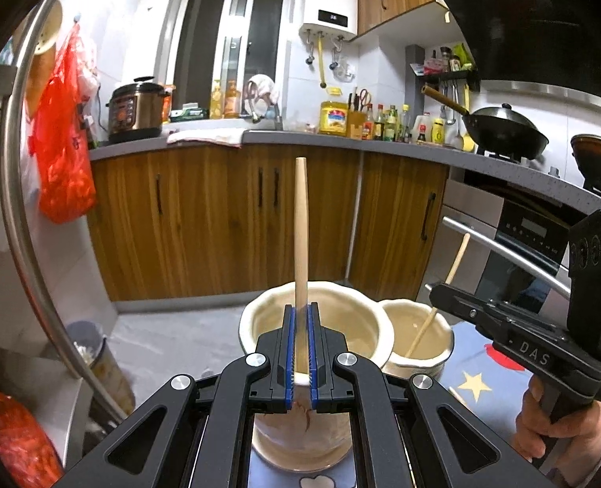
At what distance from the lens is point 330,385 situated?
0.068m

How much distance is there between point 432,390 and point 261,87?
1.313 meters

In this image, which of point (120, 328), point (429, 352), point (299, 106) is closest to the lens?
point (429, 352)

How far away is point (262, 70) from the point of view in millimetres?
1327

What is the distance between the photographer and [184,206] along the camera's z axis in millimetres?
858

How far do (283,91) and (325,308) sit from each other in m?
1.553

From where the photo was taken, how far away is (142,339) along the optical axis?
0.845 metres

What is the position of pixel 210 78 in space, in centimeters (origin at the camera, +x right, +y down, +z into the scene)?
(-57.8, -106.3, 122.1)

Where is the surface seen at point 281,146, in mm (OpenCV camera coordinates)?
(-74, -378, 885)

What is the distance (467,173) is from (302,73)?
1.191m

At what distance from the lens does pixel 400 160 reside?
2.501ft

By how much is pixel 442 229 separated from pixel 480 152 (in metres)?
0.370

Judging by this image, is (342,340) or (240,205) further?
(240,205)

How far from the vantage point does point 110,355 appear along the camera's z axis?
1.618 feet

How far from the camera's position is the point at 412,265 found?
0.754 m

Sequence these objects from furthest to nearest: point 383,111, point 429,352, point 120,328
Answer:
point 383,111 > point 120,328 > point 429,352

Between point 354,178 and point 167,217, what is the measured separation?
2.625ft

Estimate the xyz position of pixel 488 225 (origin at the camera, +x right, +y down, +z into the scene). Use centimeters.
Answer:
(45.9, -5.1, 46.6)

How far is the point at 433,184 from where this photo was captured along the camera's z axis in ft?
2.086

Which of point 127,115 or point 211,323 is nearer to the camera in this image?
point 127,115

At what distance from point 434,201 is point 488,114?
0.368 metres

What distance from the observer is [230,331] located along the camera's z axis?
38.39 inches

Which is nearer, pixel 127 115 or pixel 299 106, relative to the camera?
pixel 127 115
